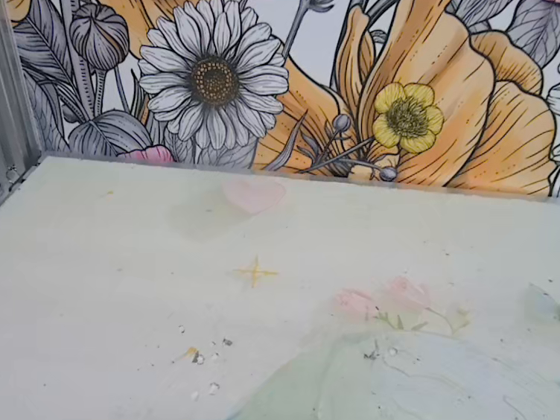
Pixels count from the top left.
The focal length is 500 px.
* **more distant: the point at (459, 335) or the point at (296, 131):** the point at (296, 131)
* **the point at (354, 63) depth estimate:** 43.4 centimetres
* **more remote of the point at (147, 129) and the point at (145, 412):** the point at (147, 129)
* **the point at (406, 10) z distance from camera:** 41.1 centimetres
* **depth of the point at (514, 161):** 45.9 centimetres
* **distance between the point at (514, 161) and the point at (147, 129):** 33.5 centimetres
